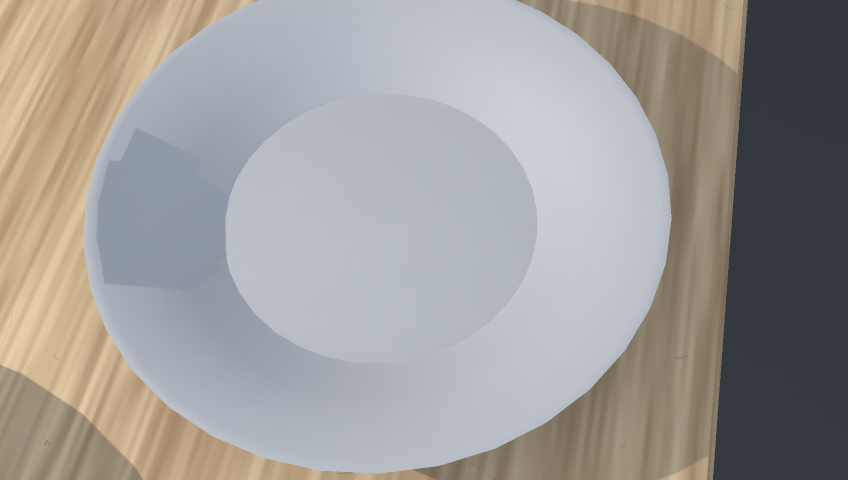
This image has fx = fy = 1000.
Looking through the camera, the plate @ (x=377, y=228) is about twelve inches away.
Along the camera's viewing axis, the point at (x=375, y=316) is twelve inches out.
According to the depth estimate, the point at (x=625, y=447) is eleven inches from the camera.
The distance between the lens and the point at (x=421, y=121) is thirteen inches.
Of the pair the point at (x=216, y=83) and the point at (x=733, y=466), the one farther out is the point at (x=733, y=466).
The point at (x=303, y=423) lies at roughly eleven inches from the camera.
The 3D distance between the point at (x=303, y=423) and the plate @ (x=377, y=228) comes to three inches.
